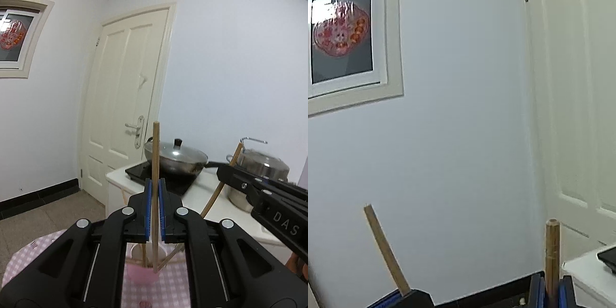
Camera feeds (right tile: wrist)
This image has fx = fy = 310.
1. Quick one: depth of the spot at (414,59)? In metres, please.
Around 1.581 metres
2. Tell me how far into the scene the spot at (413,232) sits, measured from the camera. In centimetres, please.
Around 163.8 centimetres
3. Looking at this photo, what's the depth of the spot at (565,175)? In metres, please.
Around 1.476 metres
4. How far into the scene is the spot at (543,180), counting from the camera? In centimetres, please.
Around 169.6 centimetres
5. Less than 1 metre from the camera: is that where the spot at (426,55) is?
No
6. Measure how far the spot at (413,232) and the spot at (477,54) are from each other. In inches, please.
Around 39.2 inches
